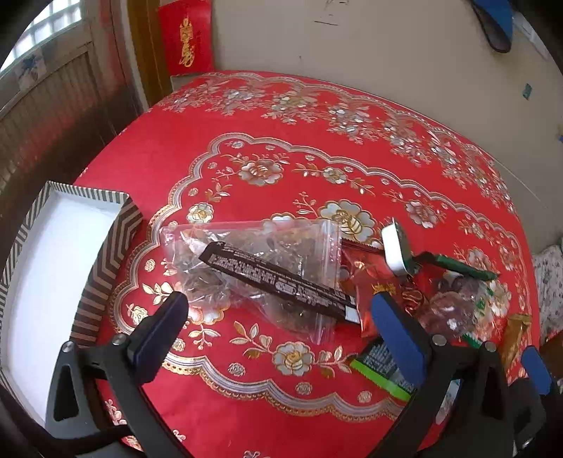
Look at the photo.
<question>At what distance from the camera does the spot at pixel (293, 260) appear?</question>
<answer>6.1 inches</answer>
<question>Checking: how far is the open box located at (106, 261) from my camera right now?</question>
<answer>5.6 inches</answer>
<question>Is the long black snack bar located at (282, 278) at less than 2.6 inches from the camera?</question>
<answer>nope</answer>
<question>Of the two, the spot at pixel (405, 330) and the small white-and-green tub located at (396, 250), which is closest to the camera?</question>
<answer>the spot at pixel (405, 330)</answer>
